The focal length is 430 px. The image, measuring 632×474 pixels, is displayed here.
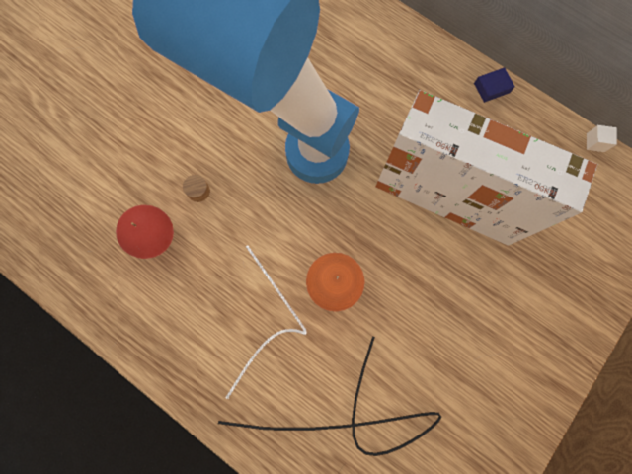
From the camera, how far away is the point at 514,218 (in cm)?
50.8

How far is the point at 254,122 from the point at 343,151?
14.4 cm

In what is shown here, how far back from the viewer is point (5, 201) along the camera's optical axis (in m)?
0.593

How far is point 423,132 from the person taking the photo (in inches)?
17.63

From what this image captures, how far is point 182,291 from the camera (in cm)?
57.0

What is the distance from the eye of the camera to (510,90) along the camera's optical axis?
632 millimetres

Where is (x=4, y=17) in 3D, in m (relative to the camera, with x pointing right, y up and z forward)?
(-0.478, 0.337, 0.658)

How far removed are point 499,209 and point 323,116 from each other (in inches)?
9.52

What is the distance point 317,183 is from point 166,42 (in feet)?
1.279

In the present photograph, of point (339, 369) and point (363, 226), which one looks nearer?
point (339, 369)

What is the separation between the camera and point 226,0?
0.652 feet

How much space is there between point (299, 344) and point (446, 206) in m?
0.263

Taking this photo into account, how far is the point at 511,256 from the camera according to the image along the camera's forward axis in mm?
589

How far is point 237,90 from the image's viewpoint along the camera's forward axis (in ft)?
0.723

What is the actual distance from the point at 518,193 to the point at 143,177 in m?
0.483

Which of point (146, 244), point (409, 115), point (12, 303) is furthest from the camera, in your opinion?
point (12, 303)

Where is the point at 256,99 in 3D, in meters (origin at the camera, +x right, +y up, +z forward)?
(-0.031, 0.072, 0.225)

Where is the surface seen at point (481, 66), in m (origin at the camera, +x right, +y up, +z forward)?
(0.252, 0.260, 0.654)

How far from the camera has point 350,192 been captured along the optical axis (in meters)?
0.605

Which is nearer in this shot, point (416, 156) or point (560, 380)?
point (416, 156)

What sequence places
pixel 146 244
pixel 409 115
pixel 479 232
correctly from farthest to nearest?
pixel 479 232
pixel 146 244
pixel 409 115

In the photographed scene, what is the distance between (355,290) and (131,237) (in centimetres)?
28.0
